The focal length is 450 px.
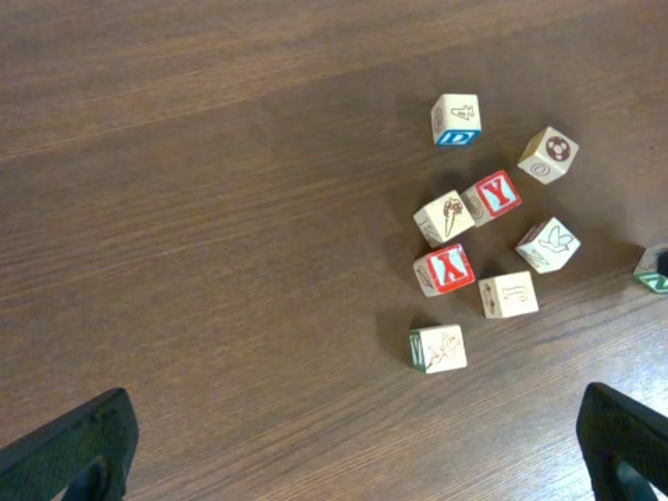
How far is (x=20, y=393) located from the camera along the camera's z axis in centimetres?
30.9

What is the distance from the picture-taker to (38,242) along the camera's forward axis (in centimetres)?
32.9

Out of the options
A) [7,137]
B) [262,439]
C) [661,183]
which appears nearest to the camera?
[262,439]

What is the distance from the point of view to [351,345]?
338 millimetres

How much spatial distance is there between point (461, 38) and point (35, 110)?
0.353 m

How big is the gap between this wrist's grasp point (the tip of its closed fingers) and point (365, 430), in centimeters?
25.2

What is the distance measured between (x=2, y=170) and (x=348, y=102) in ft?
0.860

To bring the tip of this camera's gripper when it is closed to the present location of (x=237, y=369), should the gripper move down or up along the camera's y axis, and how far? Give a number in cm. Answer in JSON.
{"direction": "down", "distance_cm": 5.1}

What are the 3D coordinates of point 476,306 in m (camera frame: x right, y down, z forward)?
(0.114, 0.045, 0.354)

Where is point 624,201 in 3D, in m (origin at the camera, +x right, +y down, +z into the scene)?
(0.261, -0.044, 0.389)

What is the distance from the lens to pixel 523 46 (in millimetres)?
409

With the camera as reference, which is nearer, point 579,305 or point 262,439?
point 262,439

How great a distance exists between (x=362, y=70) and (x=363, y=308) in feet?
0.663

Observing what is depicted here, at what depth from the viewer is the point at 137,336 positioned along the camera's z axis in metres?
0.324

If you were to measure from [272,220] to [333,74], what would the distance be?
0.450 feet

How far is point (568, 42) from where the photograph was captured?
1.365 feet

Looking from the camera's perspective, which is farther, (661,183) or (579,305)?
(661,183)

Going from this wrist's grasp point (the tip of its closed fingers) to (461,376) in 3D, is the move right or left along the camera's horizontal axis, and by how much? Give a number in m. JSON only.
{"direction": "right", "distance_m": 0.093}

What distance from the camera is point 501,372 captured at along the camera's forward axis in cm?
34.6

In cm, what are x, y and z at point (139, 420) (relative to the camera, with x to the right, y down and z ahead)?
(-13.1, 11.6, 31.3)

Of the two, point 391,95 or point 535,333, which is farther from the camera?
point 391,95

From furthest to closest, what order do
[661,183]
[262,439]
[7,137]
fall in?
1. [661,183]
2. [7,137]
3. [262,439]

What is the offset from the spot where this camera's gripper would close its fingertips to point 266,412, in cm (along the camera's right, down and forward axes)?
(-5.2, 8.1, 22.7)

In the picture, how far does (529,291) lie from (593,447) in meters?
0.260

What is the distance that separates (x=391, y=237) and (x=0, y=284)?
27.9cm

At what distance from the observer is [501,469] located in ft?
1.086

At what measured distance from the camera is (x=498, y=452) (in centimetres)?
33.3
